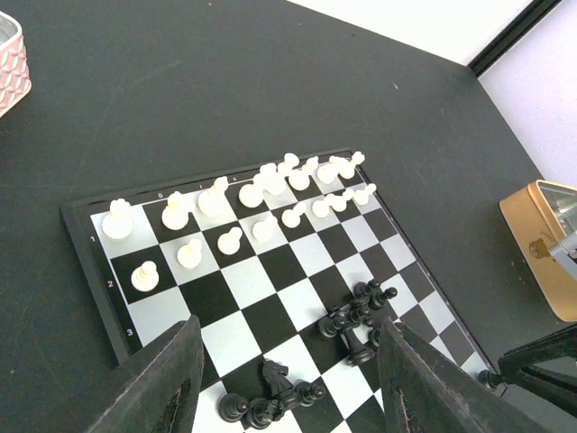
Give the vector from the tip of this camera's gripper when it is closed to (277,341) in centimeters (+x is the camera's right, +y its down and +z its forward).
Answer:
(-0.9, 5.0, 14.4)

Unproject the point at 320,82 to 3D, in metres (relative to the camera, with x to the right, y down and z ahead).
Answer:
(0.040, -0.177, 0.460)

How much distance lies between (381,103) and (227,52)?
0.757ft

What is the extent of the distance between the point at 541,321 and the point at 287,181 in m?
0.357

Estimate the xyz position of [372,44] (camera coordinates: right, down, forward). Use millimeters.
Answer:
(141, -295, 597)

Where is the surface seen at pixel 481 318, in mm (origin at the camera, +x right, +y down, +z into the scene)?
(204, 107, 372)

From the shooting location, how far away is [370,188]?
0.337 m

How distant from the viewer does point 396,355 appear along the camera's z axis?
0.260 feet

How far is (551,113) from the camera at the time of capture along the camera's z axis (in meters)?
0.685

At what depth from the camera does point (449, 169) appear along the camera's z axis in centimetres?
50.3

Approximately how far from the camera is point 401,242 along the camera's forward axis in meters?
0.351

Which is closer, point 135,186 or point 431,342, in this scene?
point 135,186

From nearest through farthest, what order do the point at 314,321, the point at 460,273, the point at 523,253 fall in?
the point at 314,321 < the point at 460,273 < the point at 523,253

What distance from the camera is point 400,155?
460 millimetres

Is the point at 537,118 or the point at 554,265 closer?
the point at 554,265

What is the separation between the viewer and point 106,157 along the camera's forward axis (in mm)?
268

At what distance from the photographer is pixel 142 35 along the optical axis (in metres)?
0.353

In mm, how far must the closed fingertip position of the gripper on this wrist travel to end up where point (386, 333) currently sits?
25

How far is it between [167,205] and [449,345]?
26.5cm

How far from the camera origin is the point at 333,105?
44.6 cm

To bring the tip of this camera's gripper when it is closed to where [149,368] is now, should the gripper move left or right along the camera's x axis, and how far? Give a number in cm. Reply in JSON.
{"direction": "left", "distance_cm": 2.7}

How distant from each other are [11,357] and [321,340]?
0.606ft

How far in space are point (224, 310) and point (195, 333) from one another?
149 mm

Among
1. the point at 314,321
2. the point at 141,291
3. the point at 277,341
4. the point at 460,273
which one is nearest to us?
the point at 141,291

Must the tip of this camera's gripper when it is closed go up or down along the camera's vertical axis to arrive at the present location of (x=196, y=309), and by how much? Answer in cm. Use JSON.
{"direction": "down", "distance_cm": 2.5}

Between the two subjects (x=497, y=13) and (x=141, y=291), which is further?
(x=497, y=13)

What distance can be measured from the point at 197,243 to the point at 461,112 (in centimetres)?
58.2
